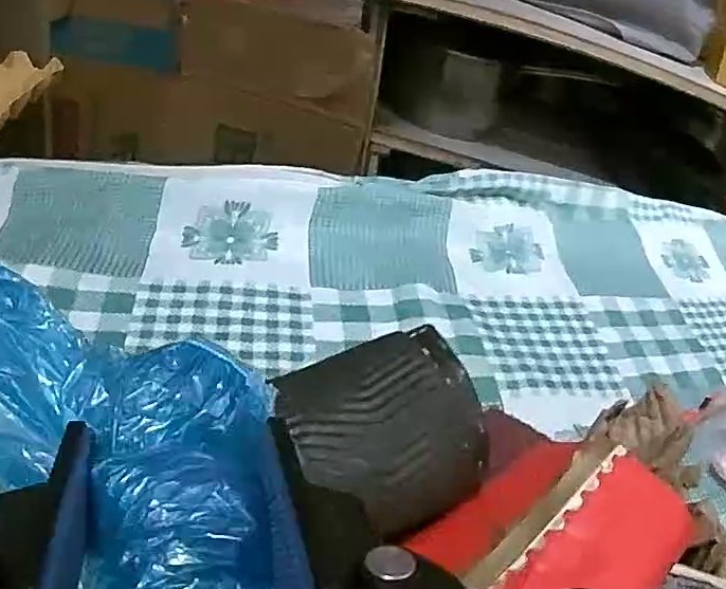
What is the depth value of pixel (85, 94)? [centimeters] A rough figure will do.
~65 centimeters
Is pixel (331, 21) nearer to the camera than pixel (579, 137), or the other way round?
pixel (331, 21)
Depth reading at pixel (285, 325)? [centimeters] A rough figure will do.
~28 centimeters
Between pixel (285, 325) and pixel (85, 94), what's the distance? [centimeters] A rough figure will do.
~51 centimeters
